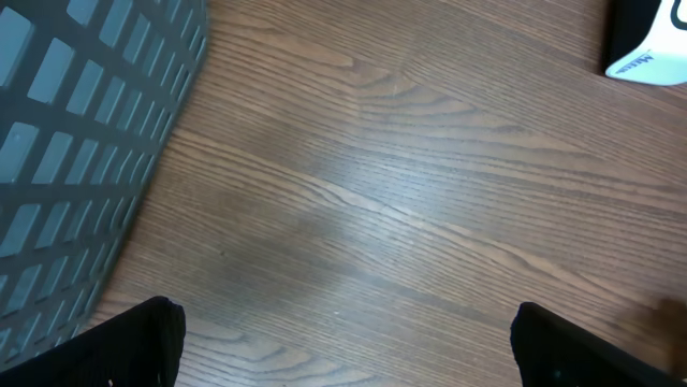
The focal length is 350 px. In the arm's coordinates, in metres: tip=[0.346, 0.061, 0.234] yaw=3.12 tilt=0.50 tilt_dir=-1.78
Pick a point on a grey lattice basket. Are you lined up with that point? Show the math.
Grey lattice basket: pixel (101, 57)
Going straight down, the gripper lands at: (318, 237)
Gap right in the image ≈ -0.109 m
Gap up in the image ≈ 0.102 m
Image right, in the arm's axes = (cos(yaw), sin(yaw)) = (cos(3.12), sin(3.12)) = (-1.000, 0.022)
Image up, in the arm's axes = (-sin(yaw), cos(yaw)) = (-0.022, -1.000)
Move = gap right · image right + gap up · image up = -0.109 · (-1.000, 0.022) + 0.102 · (-0.022, -1.000) = (0.107, -0.104) m
Goal = tip + move = (0.346, 0.061) + (0.107, -0.104) = (0.453, -0.043) m
Distance to move = √(0.107² + (-0.104)²) = 0.149 m
Lined up (within 0.02 m)? 0.149 ≥ 0.02, so no
